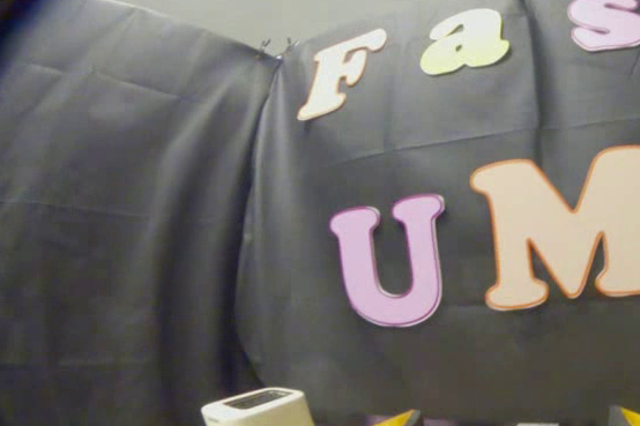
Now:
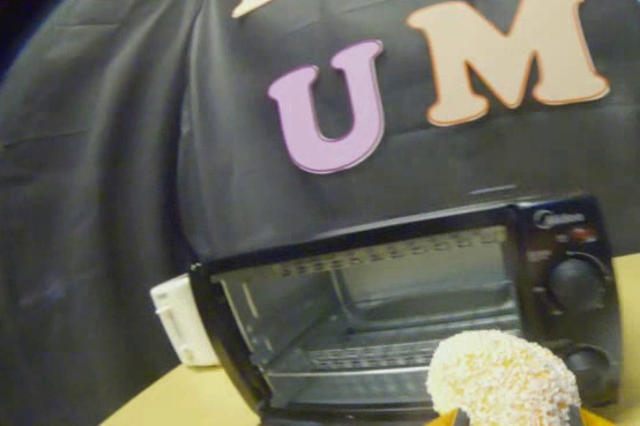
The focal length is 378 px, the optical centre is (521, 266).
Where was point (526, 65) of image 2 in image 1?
[591, 249]
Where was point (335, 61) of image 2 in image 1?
[396, 211]
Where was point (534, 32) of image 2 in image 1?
[602, 208]
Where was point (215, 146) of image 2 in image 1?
[275, 264]
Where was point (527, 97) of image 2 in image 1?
[589, 287]
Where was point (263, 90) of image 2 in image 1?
[325, 221]
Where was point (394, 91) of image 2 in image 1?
[454, 258]
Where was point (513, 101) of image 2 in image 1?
[574, 290]
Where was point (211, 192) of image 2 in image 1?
[269, 309]
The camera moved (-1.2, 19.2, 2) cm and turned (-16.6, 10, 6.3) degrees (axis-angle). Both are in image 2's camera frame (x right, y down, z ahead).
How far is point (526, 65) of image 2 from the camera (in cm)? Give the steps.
In image 1: (591, 249)
Lens distortion: too large to triangulate
Depth by eye ≈ 61.6 cm
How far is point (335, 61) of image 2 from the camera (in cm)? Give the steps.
In image 1: (396, 211)
Lens distortion: too large to triangulate
Depth by eye ≈ 60.5 cm
